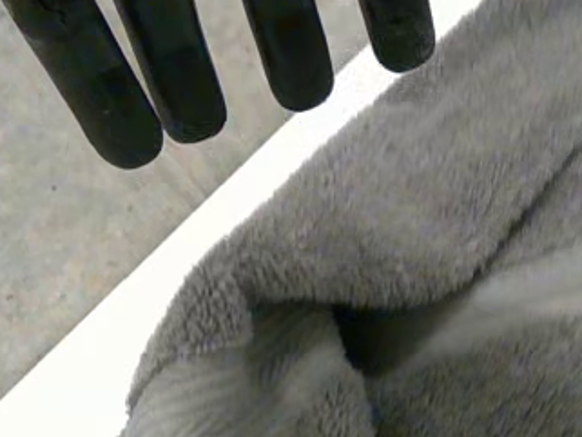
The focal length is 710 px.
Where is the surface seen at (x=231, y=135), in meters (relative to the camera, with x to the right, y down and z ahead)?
(-0.050, -0.071, 0.617)

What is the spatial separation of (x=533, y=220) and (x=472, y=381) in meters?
0.068

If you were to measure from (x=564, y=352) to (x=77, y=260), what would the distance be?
445 millimetres

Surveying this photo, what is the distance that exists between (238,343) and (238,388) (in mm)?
12

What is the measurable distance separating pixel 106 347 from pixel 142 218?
0.135 meters

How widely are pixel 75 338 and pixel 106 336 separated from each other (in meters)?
0.052

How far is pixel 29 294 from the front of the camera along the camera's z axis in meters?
0.549

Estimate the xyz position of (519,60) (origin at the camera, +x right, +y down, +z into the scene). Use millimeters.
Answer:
(98, -68, 296)

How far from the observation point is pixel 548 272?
0.721 ft

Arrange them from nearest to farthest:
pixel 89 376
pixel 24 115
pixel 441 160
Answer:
pixel 441 160, pixel 89 376, pixel 24 115

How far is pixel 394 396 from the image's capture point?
217 mm

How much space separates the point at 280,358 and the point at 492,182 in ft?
0.316

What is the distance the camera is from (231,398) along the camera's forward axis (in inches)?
7.58

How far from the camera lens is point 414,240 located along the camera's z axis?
0.237 m

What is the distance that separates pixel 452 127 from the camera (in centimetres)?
28.3

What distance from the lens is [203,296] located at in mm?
197

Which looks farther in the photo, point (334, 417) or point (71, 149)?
point (71, 149)

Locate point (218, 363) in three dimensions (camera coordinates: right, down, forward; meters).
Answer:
(-0.019, 0.039, 0.194)

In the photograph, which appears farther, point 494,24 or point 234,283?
point 494,24

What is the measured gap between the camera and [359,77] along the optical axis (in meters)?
0.616

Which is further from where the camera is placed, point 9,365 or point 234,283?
point 9,365

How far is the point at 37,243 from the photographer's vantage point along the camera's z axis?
550mm

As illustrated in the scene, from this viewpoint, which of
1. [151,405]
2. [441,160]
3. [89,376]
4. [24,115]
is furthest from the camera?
[24,115]
